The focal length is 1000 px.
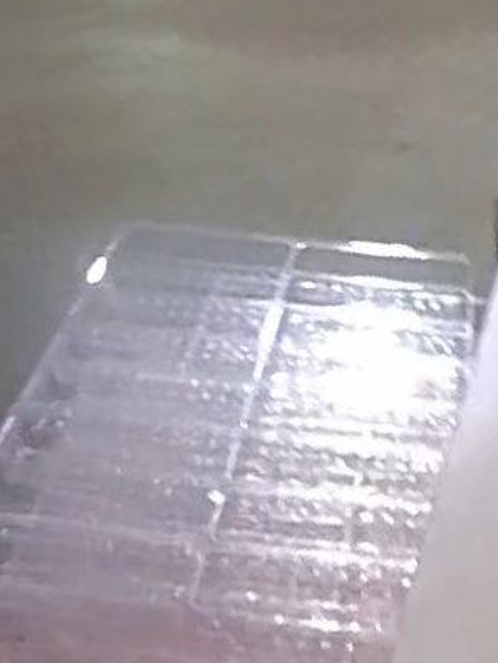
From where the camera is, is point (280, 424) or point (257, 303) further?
point (257, 303)

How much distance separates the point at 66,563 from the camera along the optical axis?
0.71 meters

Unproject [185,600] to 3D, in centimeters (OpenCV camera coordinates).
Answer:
(-4.0, 17.3, 67.2)

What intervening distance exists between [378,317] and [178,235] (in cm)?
20.6

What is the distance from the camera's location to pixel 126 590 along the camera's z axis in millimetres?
676

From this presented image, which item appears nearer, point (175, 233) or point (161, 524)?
point (161, 524)

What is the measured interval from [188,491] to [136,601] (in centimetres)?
9.7

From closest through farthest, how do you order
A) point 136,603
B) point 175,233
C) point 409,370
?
point 136,603 → point 409,370 → point 175,233

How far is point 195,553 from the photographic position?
685 millimetres

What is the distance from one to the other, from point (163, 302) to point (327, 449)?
0.23 meters

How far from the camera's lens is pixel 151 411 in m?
0.82

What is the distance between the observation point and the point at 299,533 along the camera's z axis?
2.317ft

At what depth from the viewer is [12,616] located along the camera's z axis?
27.07 inches

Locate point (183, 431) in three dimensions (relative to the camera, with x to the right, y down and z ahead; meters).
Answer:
(-0.049, 0.077, 0.795)

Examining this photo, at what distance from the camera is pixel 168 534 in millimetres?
708

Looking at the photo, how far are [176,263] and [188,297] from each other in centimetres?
3.5

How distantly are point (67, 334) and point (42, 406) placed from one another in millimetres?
80

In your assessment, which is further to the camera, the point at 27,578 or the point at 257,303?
the point at 257,303

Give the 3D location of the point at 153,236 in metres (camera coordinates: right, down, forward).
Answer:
(-0.090, -0.090, 0.965)

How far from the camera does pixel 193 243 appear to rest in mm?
957

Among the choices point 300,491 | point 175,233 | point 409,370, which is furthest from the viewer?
point 175,233

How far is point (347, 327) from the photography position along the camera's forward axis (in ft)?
3.02

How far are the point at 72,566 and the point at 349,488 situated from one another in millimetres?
202
